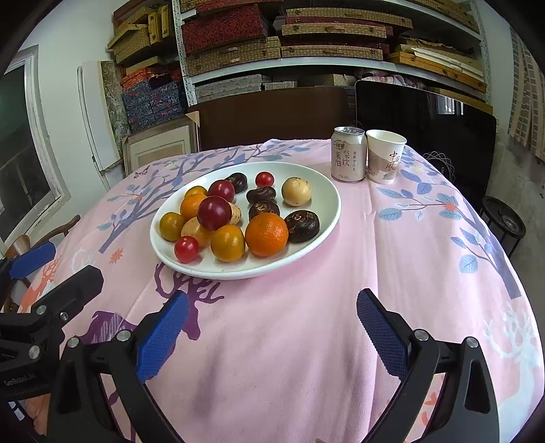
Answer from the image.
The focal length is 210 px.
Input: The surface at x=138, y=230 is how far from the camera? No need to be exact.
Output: Around 31 centimeters.
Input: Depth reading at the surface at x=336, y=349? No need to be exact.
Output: 15 centimeters, roughly.
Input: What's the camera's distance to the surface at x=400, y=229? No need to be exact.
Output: Approximately 23 centimeters.
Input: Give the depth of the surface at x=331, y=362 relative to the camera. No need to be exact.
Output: Roughly 14 centimeters.
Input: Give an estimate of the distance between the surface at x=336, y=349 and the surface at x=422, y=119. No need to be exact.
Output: approx 114 centimeters
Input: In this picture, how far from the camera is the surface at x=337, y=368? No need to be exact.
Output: 13 centimeters or so.
